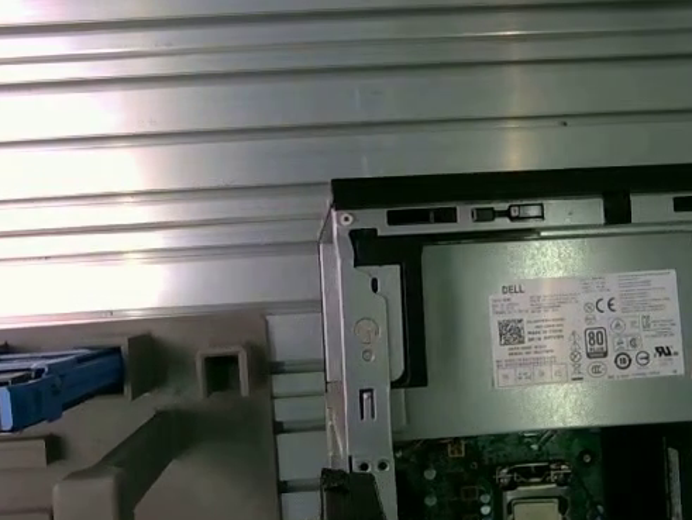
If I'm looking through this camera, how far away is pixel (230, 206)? Roughly 37.4 cm from the viewpoint.
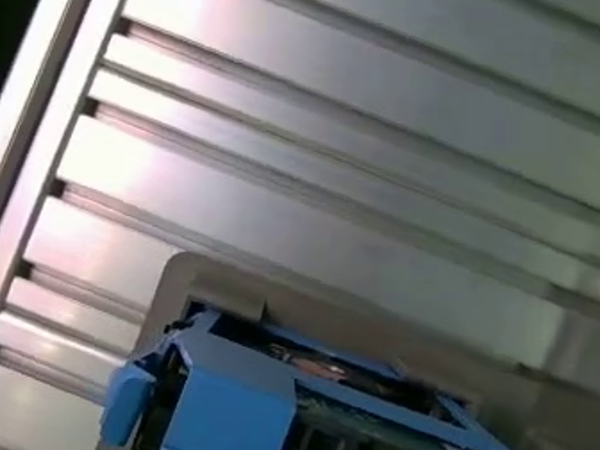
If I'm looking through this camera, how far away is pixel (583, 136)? Roughly 32.3 cm from the viewpoint.
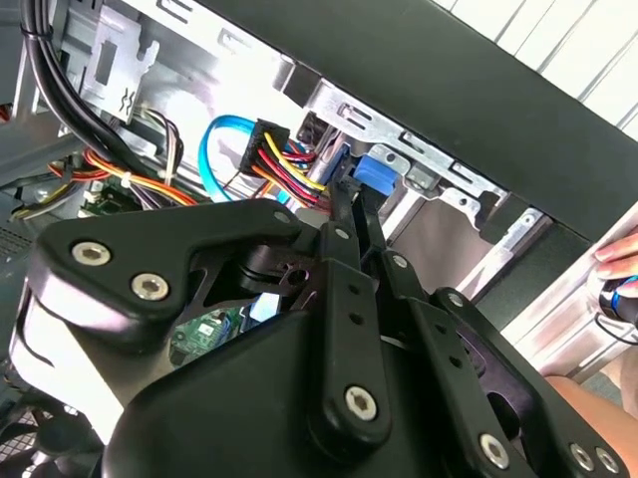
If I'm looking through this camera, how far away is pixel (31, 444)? Roughly 33.4 cm from the viewpoint.
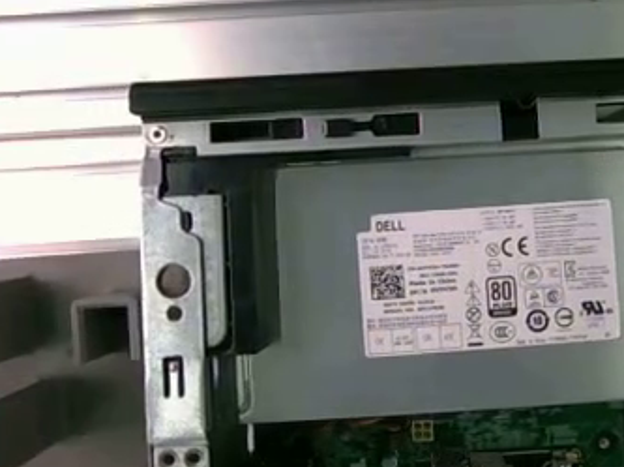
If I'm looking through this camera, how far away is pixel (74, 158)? Roughly 39.9 cm from the viewpoint.
